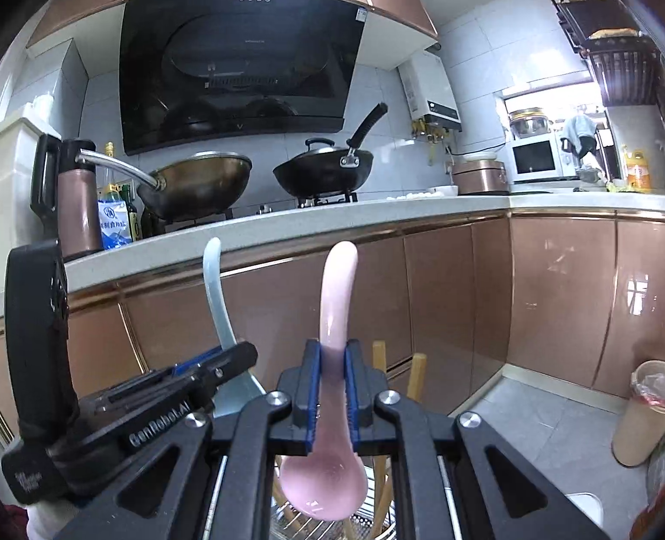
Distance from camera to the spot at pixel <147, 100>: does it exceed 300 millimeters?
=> yep
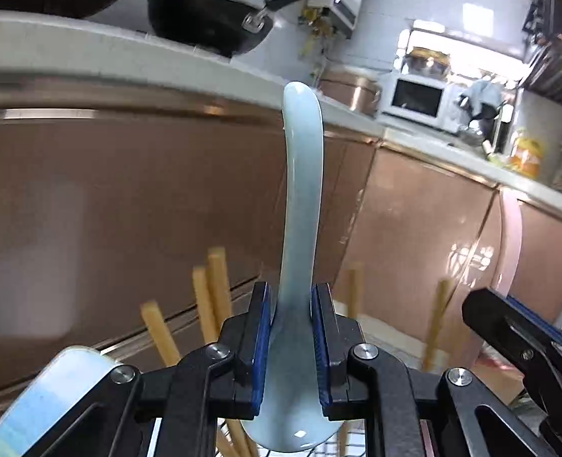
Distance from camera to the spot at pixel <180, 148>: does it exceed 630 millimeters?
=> nope
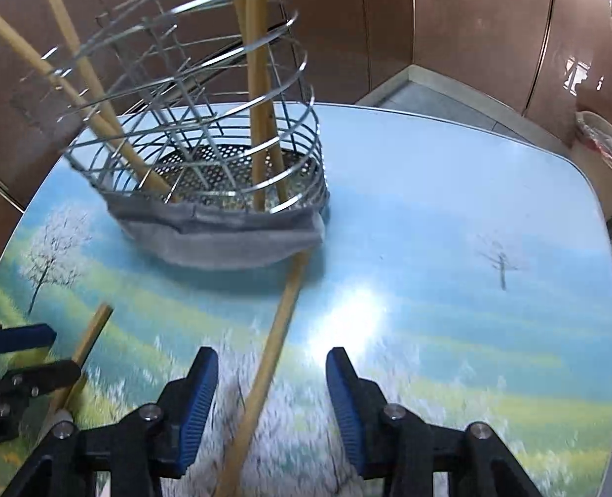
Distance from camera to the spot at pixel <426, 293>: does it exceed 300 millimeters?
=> nope
